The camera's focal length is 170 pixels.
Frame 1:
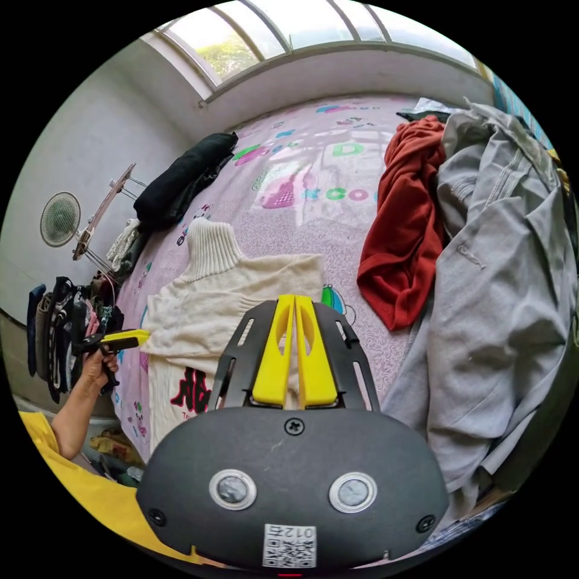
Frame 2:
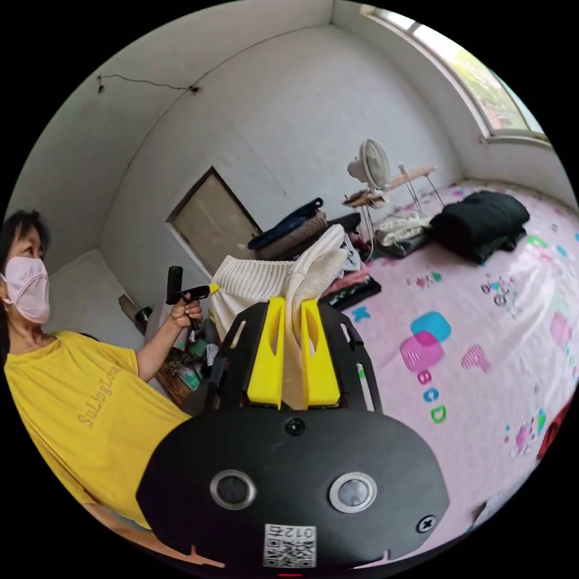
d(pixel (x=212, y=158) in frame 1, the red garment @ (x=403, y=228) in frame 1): 806 mm
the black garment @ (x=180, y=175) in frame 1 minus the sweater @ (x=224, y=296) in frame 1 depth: 219 mm
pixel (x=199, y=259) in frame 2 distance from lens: 1879 mm
